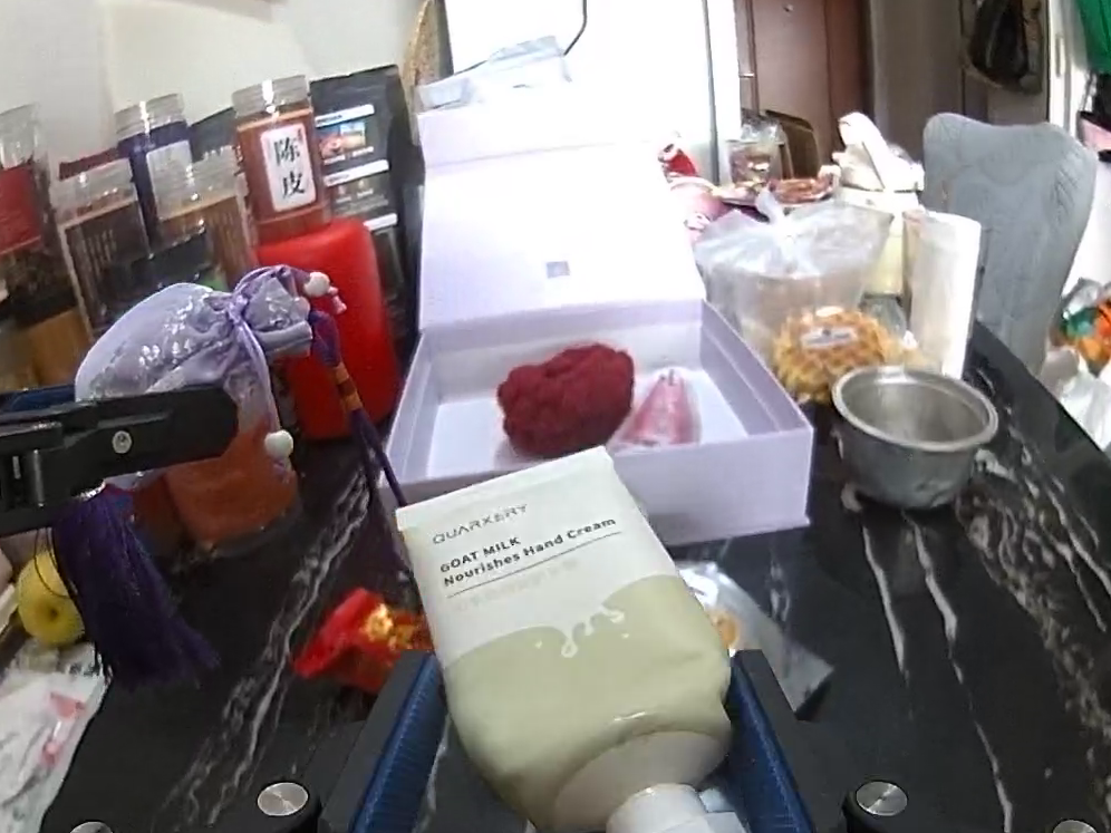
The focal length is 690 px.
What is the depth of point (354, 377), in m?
0.482
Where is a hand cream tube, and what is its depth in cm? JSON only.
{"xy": [564, 648], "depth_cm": 11.6}
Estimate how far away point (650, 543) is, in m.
0.133
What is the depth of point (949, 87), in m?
2.502
